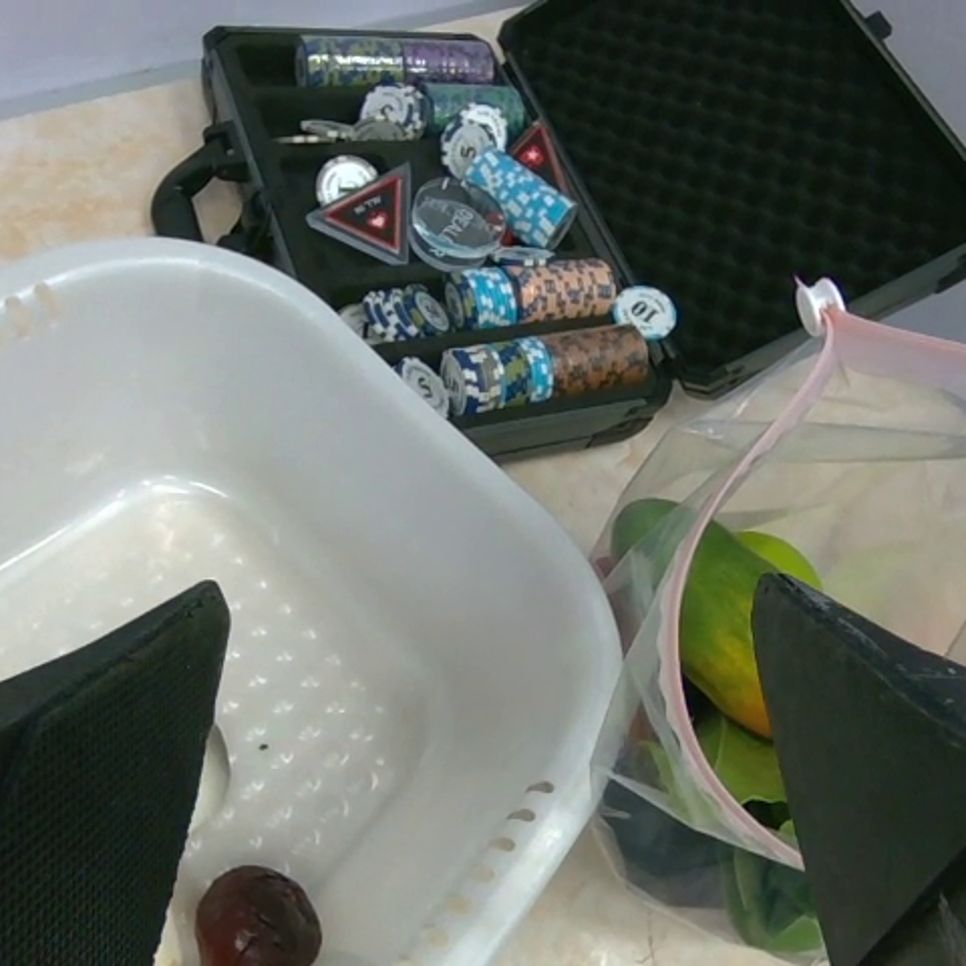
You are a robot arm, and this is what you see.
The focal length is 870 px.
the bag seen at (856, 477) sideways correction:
11.8 centimetres right
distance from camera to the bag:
28.4 centimetres
